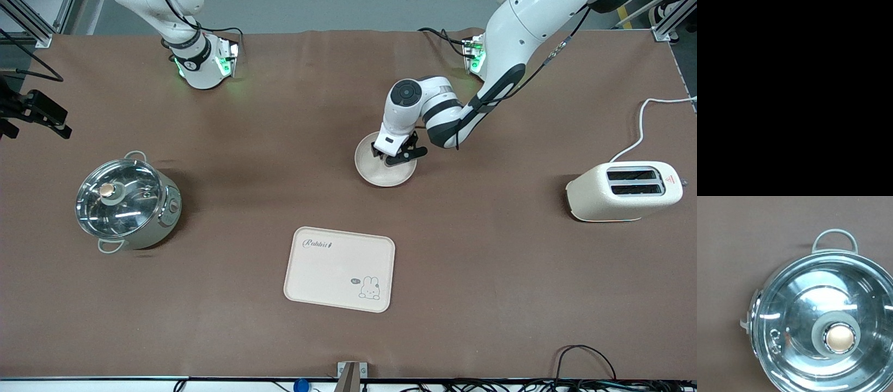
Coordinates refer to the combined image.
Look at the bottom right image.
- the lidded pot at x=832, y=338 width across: 24 centimeters
